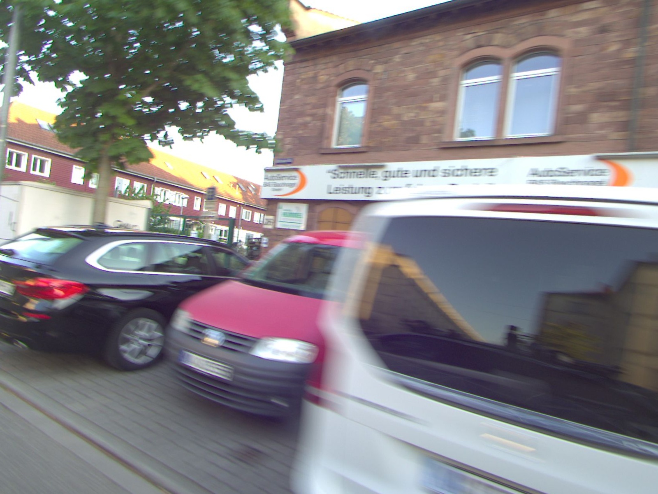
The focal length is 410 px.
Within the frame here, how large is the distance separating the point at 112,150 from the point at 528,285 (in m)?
7.15

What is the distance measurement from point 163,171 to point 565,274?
1553 inches

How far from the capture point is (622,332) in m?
1.32

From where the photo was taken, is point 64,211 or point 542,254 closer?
point 542,254

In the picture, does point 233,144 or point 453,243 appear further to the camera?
point 233,144

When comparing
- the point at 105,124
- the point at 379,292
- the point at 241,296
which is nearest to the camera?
the point at 379,292

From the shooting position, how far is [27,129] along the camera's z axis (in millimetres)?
27962

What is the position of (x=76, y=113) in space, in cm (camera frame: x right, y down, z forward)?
(-465, -237, 754)

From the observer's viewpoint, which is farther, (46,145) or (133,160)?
(46,145)

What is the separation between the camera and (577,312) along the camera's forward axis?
4.55ft

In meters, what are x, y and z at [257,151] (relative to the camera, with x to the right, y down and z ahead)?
(-1.26, -1.60, 7.17)

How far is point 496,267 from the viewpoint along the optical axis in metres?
1.56

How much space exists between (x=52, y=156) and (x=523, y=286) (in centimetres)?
3383

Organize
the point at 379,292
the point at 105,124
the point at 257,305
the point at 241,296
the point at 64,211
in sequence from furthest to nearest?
the point at 64,211
the point at 105,124
the point at 241,296
the point at 257,305
the point at 379,292

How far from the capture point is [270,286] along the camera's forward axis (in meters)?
4.54

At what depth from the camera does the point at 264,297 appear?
3.90 metres

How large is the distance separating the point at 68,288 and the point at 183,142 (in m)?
6.17

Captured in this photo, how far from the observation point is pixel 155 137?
756 centimetres

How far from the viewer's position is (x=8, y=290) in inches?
155

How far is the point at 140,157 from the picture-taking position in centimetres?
668

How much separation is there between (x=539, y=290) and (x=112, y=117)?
22.9 ft

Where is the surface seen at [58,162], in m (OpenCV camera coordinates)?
(-18.93, -5.66, 28.59)

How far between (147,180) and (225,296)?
3433cm
